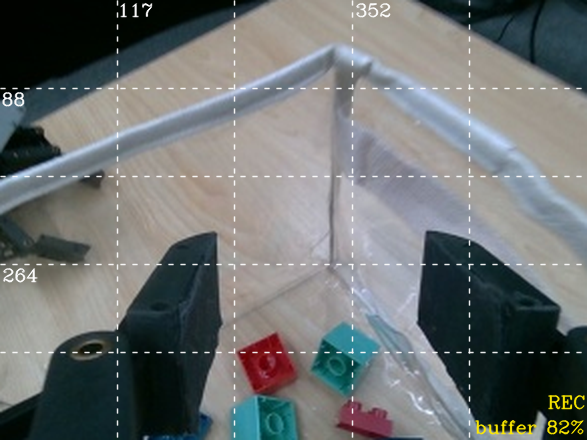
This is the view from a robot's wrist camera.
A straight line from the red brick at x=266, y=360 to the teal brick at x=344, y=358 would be 53 mm long.
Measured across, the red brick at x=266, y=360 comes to 30 mm.
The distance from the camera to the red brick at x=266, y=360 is 299 mm.
